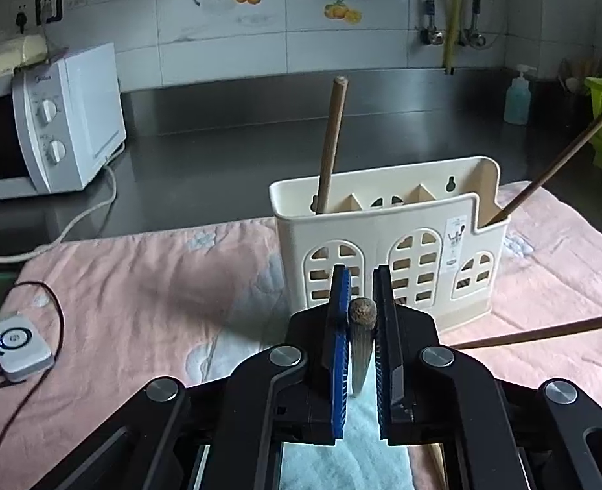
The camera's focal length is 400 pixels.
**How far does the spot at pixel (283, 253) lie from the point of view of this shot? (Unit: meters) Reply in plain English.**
That's 0.286 m.

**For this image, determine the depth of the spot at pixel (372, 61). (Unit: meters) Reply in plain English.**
Around 0.967 m.

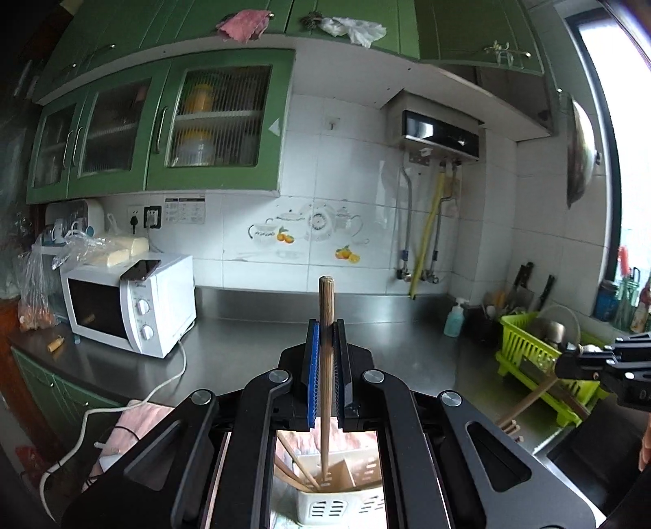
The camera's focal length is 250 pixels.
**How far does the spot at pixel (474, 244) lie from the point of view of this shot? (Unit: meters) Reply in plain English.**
That's 0.921 m.

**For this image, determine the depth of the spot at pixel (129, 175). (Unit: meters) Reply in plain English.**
Around 0.488 m.

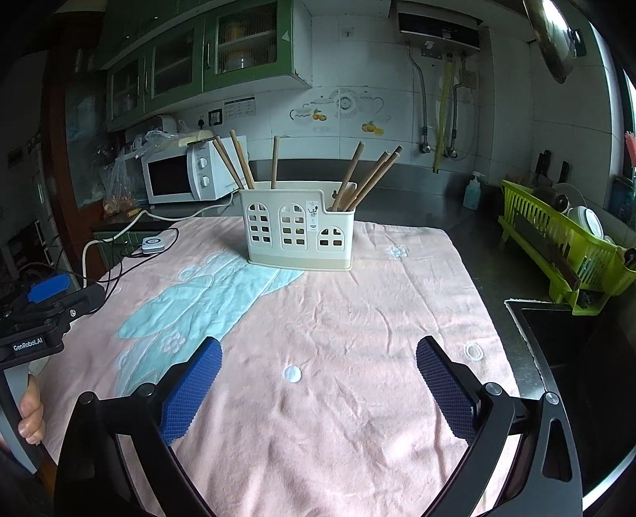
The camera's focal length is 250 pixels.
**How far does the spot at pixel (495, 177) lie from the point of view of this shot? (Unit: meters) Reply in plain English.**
That's 0.783 m.

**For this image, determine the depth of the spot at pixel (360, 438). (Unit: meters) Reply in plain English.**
Around 0.186 m.

